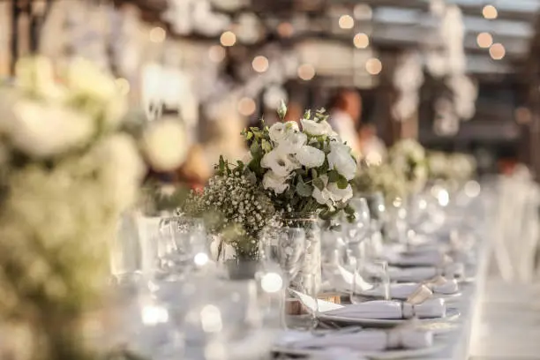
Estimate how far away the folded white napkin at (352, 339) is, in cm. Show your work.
Edges: (289, 343), (433, 337)
Physical size ~ 21.1 cm
Size in pixels = sqrt((433 - 289)**2 + (343 - 337)**2) = 144 px
Focal length ~ 1620 px
Depth = focal length * physical size / size in pixels = 1620 * 21.1 / 144 = 237.4 cm
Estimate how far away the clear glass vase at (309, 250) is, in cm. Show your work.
Edges: (300, 212), (310, 294)
Physical size ~ 14.7 cm
Size in pixels = sqrt((310 - 300)**2 + (294 - 212)**2) = 83 px
Depth = focal length * physical size / size in pixels = 1620 * 14.7 / 83 = 286.9 cm
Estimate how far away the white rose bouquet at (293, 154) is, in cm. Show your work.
Edges: (283, 104), (283, 214)
Physical size ~ 20.0 cm
Size in pixels = 214 - 104 = 110 px
Depth = focal length * physical size / size in pixels = 1620 * 20.0 / 110 = 294.5 cm
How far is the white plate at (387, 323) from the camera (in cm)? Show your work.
Edges: (320, 322), (460, 315)
Physical size ~ 22.1 cm
Size in pixels = sqrt((460 - 320)**2 + (322 - 315)**2) = 140 px
Depth = focal length * physical size / size in pixels = 1620 * 22.1 / 140 = 255.7 cm
